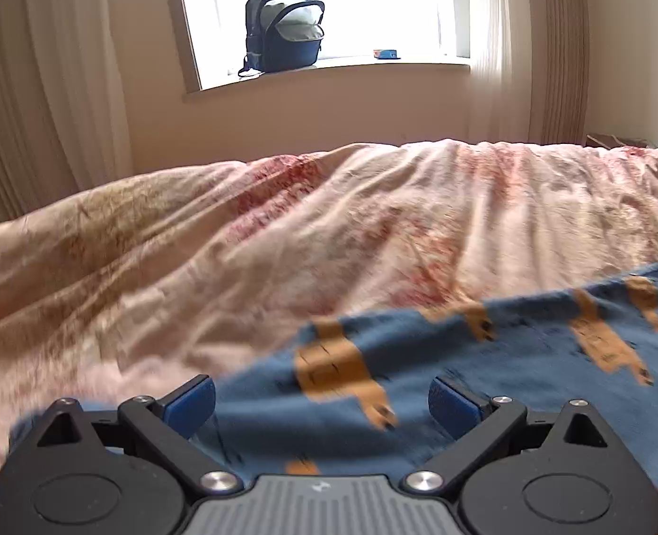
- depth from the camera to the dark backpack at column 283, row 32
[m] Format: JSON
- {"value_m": 1.283}
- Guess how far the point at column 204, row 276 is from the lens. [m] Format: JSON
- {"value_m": 0.284}
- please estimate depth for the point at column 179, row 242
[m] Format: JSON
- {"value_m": 0.317}
